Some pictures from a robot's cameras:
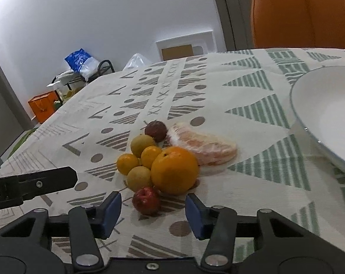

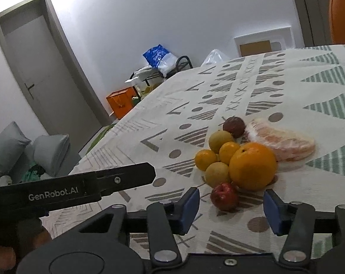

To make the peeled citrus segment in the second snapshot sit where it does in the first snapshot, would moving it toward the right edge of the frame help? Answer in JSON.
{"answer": "no"}
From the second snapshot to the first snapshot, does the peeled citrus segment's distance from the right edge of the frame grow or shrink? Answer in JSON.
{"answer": "grow"}
